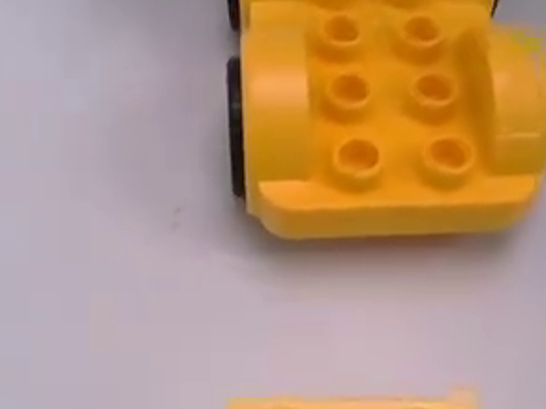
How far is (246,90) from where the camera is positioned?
0.413 ft

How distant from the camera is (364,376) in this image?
0.416 ft

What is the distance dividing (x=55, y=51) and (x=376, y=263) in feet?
0.294

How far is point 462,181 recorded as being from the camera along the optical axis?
0.410 ft

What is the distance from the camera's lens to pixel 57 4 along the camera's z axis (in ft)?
0.607

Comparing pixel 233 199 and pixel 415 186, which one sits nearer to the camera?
pixel 415 186

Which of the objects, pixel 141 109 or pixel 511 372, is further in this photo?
pixel 141 109

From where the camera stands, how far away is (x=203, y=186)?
152 millimetres

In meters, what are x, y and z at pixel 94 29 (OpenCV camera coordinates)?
(-0.041, -0.040, 0.180)

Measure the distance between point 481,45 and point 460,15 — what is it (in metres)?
0.022

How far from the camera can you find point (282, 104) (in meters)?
0.125

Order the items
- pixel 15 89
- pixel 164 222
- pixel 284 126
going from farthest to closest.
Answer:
pixel 15 89
pixel 164 222
pixel 284 126

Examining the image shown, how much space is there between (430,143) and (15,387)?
8.2 centimetres

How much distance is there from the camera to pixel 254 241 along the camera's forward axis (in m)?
0.144

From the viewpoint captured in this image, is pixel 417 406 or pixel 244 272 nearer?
pixel 417 406

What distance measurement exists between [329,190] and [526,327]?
0.046 metres

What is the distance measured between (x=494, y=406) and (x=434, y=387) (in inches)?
0.43

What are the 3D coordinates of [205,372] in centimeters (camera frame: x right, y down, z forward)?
(-1.2, 2.9, 12.8)

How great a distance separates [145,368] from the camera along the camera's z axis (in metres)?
0.128

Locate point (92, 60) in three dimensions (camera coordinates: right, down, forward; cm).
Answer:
(-4.0, -3.2, 17.4)

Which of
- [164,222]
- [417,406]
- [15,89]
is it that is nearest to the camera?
[417,406]

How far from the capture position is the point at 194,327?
13.3 centimetres
